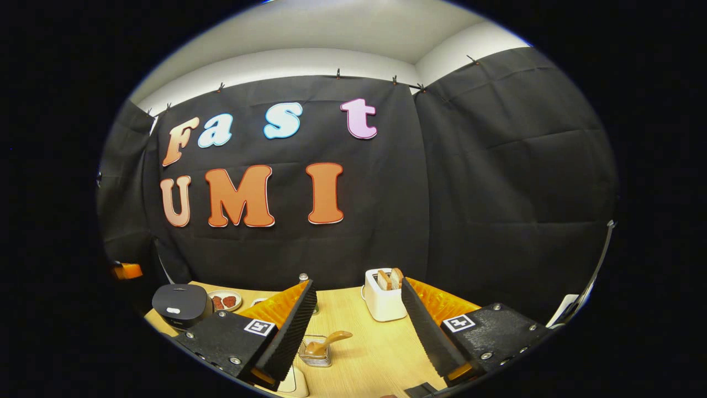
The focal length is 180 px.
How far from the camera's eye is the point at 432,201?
2.893 feet

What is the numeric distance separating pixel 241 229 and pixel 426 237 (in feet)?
3.085

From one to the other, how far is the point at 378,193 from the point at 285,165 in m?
0.458

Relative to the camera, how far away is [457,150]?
0.726 metres

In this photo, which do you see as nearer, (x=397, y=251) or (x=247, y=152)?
(x=247, y=152)

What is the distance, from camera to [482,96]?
0.522 meters

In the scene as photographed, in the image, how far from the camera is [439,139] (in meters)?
0.823

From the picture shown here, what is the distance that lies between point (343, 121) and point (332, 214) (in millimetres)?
528

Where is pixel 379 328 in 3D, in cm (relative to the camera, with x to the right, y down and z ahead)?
(8.0, 45.7, 42.6)

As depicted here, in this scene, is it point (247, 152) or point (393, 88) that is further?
point (393, 88)

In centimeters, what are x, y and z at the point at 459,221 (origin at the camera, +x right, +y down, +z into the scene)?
(49.7, 9.8, 72.4)

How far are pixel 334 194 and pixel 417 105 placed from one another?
871 mm

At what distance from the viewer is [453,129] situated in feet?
2.411

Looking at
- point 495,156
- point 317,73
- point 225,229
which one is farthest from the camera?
point 317,73

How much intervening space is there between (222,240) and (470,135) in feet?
4.391

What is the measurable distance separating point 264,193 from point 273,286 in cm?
52.1

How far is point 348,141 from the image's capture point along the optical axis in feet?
2.658

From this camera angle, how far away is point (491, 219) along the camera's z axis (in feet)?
1.878

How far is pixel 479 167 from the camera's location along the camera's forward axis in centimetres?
62.3

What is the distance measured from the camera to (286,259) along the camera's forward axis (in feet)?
2.452

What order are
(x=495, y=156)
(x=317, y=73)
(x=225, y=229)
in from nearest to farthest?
(x=495, y=156)
(x=225, y=229)
(x=317, y=73)

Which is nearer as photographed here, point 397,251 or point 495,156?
point 495,156

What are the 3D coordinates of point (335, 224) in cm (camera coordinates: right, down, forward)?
(-8.5, 11.2, 79.3)
